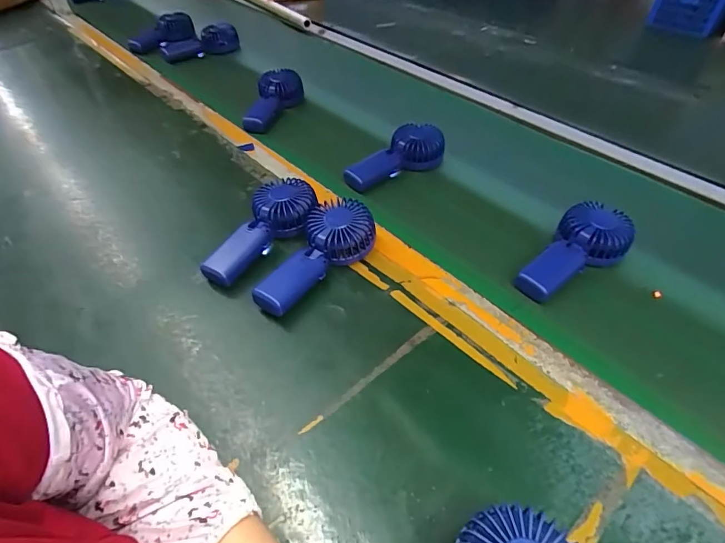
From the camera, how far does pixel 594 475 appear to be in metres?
0.36

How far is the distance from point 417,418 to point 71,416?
0.890 feet

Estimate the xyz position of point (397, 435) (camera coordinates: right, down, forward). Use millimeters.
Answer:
(32, 150, 386)

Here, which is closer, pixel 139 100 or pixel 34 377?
pixel 34 377

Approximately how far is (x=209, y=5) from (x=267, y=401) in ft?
4.37

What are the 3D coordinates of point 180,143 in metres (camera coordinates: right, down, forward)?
(-0.310, -0.219, 0.722)

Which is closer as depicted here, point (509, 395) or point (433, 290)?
point (509, 395)

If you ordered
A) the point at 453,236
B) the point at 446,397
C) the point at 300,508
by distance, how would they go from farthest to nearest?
the point at 453,236 → the point at 446,397 → the point at 300,508

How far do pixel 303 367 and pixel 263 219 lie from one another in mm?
212

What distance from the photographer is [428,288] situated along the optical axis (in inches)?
19.95

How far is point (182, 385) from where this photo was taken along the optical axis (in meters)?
0.42

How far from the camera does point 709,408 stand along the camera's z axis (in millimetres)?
427

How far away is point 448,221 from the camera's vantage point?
1.931 feet

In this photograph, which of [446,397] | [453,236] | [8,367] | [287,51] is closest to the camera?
[8,367]

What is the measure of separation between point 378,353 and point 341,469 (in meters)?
0.12

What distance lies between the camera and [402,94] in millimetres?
1019

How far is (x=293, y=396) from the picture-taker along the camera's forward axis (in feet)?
1.36

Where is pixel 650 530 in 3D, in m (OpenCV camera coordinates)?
(0.227, 0.205, 0.334)

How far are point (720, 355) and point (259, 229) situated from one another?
0.54 meters

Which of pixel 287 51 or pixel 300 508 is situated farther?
pixel 287 51

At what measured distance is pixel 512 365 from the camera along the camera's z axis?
43.8 cm

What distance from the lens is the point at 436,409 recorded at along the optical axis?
0.40 metres

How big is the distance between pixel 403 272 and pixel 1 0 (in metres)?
1.35
